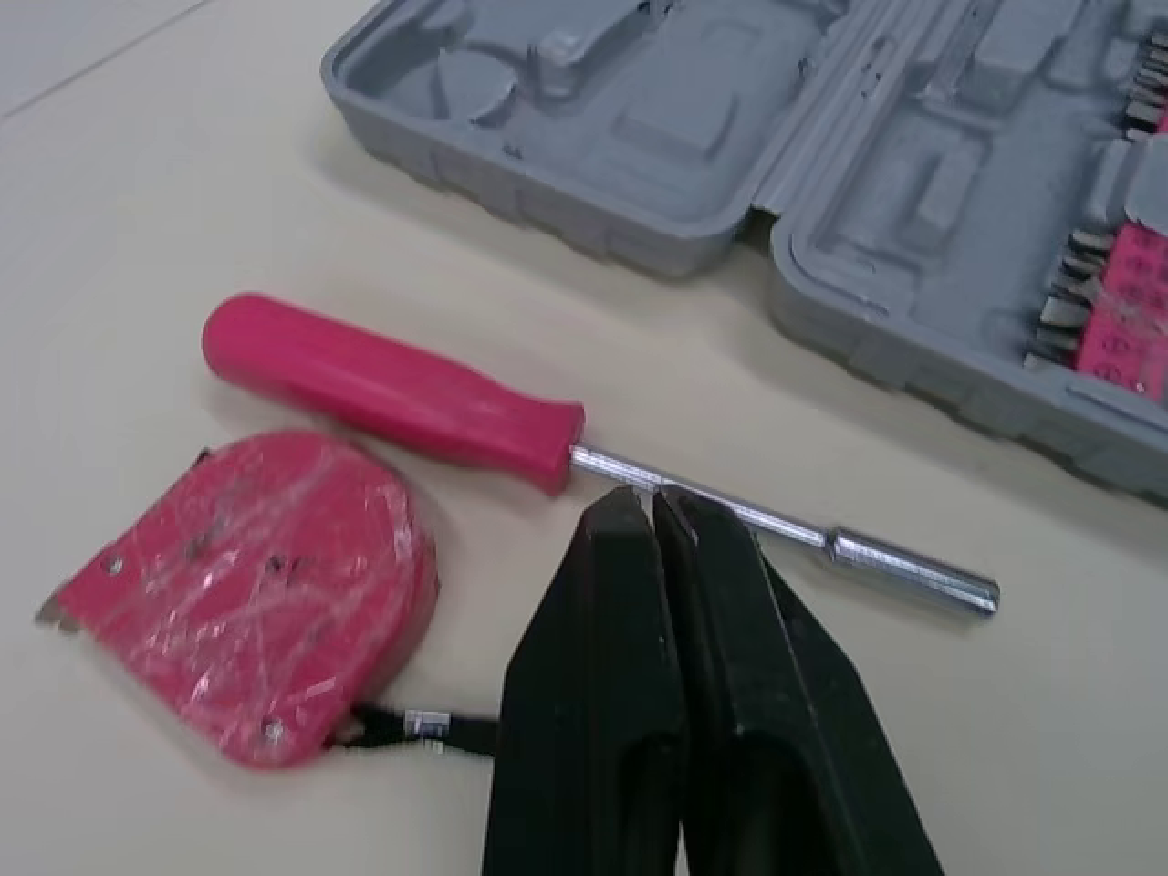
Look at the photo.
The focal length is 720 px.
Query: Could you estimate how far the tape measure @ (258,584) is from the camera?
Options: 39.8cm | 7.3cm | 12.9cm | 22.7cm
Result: 12.9cm
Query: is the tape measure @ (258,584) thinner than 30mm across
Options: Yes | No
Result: No
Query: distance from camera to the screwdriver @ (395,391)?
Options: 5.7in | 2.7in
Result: 5.7in
